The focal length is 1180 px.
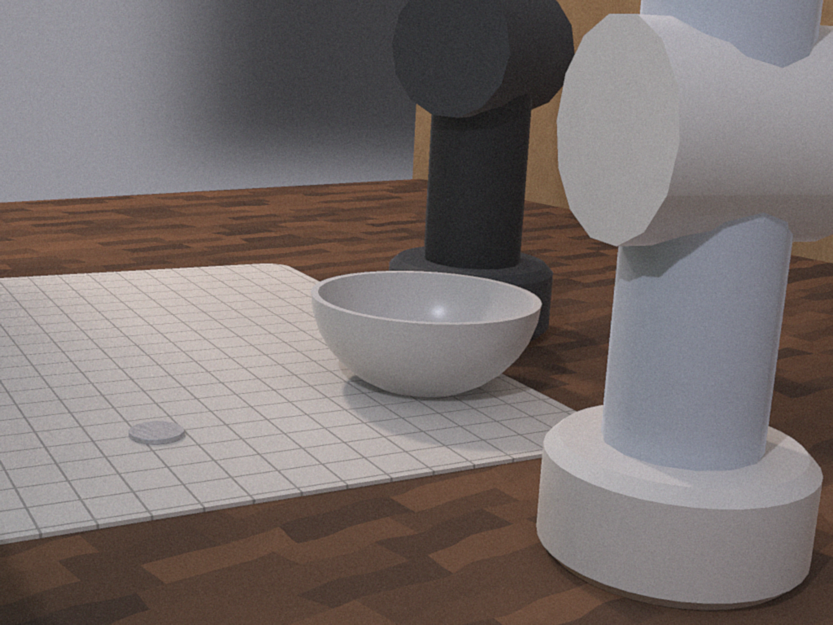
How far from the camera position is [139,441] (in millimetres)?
415

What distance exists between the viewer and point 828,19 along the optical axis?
0.818 metres

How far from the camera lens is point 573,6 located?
39.08 inches

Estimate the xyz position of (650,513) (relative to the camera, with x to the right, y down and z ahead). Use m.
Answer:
(0.062, 0.053, 0.312)

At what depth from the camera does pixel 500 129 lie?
0.553m

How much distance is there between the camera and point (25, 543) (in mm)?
337

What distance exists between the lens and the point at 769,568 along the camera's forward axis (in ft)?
1.042

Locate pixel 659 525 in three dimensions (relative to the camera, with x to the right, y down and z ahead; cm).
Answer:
(6.4, 5.6, 31.2)

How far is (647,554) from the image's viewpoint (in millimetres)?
315

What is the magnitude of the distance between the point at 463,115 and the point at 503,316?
95 millimetres

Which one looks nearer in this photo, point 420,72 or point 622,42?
point 622,42

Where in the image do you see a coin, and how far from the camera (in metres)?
(156,432), 0.421 metres

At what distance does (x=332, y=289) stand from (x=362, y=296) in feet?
0.066

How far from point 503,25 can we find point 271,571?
288 millimetres

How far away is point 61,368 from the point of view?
1.627 ft

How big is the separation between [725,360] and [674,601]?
0.216 ft

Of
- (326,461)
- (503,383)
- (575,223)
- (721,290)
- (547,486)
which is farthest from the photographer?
(575,223)

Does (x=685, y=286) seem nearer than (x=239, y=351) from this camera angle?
Yes
